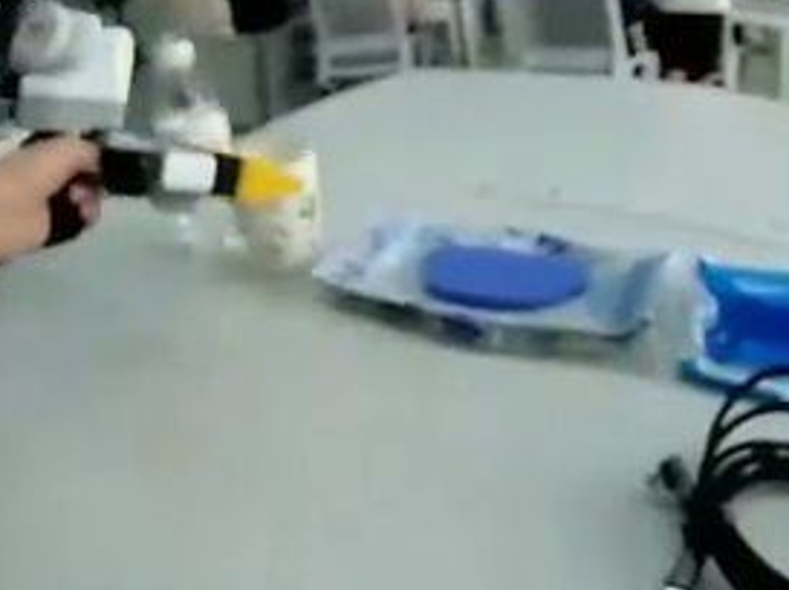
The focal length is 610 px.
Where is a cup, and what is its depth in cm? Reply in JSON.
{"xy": [278, 227], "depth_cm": 41.0}
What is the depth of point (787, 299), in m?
0.262
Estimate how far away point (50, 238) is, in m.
0.318
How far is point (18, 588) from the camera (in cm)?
23.3
